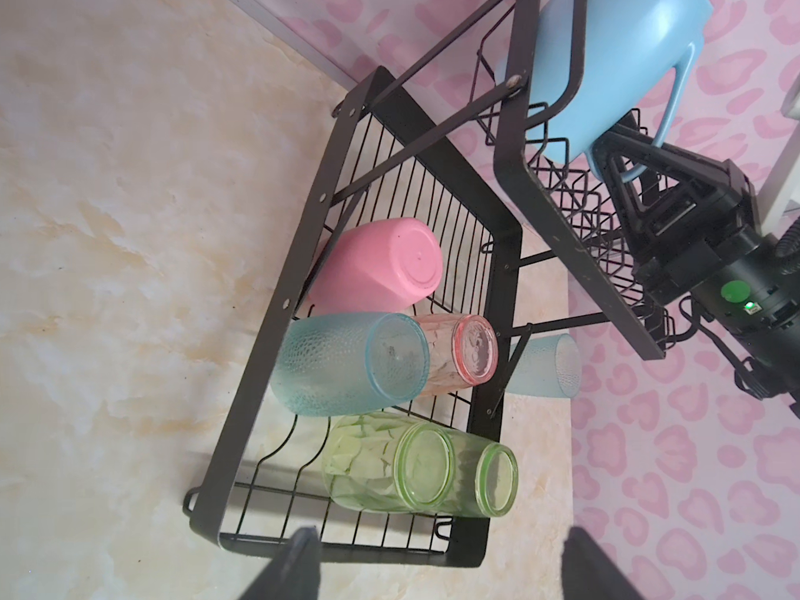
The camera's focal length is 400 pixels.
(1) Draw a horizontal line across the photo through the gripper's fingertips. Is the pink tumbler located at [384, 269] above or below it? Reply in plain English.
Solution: In the photo, the pink tumbler located at [384, 269] is above the gripper's fingertips.
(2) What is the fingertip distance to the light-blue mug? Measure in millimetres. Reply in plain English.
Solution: It's 259 mm.
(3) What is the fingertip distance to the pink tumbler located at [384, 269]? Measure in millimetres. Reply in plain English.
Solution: It's 223 mm.
